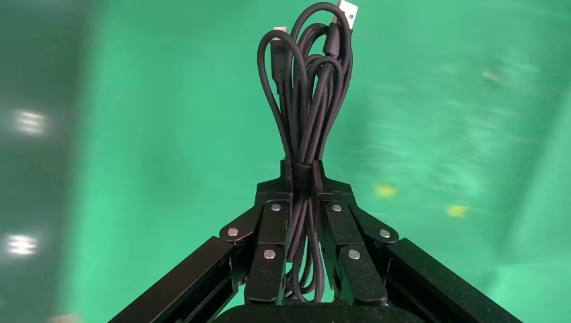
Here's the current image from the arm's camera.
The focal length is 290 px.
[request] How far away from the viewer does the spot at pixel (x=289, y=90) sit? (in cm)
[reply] about 14.8 cm
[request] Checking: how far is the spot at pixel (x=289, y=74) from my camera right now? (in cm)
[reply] about 14.6 cm
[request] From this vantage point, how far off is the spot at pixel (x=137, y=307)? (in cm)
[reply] about 7.6 cm
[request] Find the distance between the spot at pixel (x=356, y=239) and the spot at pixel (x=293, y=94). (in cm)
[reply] about 8.0 cm
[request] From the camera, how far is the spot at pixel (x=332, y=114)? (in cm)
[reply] about 15.1 cm
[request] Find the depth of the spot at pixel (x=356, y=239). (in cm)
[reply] about 9.8 cm
